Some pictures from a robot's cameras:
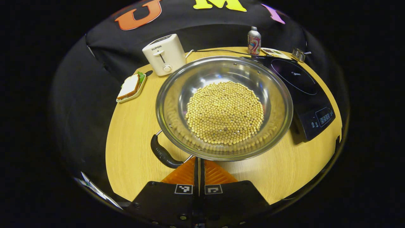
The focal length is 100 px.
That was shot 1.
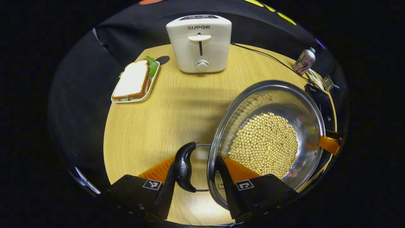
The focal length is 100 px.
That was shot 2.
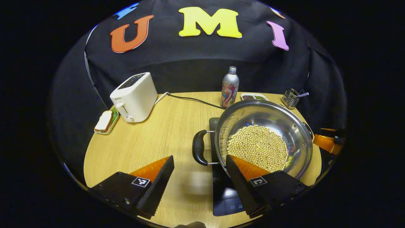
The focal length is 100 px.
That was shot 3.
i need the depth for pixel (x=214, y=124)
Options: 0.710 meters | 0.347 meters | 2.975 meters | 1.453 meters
0.347 meters
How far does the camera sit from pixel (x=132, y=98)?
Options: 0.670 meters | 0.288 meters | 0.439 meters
0.288 meters
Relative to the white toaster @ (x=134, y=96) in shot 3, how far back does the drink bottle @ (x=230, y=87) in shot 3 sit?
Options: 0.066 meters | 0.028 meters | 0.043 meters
0.066 meters
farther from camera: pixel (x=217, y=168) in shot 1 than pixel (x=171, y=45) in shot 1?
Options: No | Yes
No
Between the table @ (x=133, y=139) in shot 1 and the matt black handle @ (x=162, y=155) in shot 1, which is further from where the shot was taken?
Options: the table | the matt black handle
the table
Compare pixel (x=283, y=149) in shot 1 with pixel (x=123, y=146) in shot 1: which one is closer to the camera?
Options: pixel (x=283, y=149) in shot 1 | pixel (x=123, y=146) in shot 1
pixel (x=283, y=149) in shot 1
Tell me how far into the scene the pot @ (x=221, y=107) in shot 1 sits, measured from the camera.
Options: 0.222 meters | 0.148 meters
0.222 meters
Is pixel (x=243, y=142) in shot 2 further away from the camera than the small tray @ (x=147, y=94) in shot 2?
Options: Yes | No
No
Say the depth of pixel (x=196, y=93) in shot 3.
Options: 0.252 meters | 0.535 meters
0.535 meters
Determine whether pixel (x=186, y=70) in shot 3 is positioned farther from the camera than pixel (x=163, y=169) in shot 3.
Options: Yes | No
Yes
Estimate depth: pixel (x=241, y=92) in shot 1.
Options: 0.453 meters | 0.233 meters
0.233 meters
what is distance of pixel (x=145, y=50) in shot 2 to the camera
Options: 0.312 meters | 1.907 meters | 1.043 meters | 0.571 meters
0.312 meters
